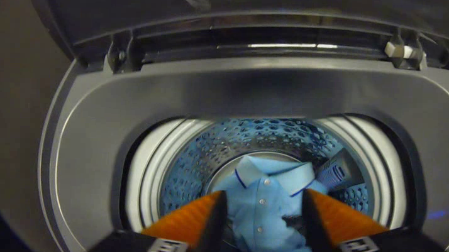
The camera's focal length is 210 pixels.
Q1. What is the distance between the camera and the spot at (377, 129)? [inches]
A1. 6.8 inches

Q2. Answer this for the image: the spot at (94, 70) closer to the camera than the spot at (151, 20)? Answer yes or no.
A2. no

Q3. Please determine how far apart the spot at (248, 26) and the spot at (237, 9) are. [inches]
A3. 0.7 inches

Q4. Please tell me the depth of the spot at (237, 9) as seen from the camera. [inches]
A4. 4.6 inches

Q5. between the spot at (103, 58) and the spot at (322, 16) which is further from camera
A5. the spot at (103, 58)

